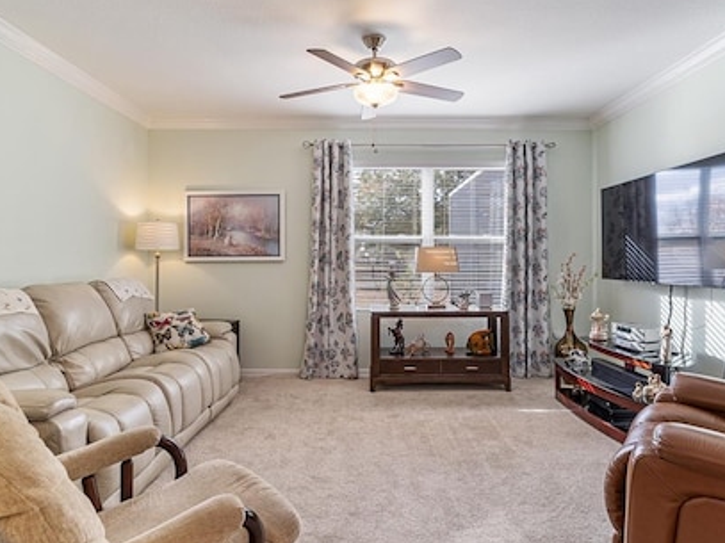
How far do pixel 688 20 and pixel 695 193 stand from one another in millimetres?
1023

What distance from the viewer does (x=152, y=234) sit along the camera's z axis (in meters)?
4.38

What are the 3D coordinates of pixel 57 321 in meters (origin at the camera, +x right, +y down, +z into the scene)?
(-1.83, 0.30, 2.97)

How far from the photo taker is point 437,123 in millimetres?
4814

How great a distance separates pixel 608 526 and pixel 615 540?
35 cm

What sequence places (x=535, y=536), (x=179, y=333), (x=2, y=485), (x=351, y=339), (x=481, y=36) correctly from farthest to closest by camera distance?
(x=351, y=339) > (x=179, y=333) > (x=481, y=36) > (x=535, y=536) > (x=2, y=485)

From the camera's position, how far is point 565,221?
487 centimetres

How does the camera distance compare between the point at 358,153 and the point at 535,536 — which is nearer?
the point at 535,536

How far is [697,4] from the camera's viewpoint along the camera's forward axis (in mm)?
2552

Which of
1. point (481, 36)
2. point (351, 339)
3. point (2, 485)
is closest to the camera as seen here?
point (2, 485)

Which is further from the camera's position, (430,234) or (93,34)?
(430,234)

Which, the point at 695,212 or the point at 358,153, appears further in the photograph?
the point at 358,153

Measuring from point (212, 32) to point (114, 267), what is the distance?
92.9 inches

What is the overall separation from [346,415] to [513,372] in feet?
6.40

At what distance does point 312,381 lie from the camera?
15.1 ft

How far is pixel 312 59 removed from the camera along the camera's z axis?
3302 mm

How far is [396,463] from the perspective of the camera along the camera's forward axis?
9.29ft

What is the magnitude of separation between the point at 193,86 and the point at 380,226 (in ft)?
7.07

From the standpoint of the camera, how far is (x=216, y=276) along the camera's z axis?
490cm

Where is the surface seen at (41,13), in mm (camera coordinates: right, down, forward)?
(-1787, -1448, 2710)

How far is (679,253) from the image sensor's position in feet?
10.1

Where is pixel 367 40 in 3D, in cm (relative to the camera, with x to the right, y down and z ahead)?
(4, -140, 287)

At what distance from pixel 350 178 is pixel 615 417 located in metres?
3.05
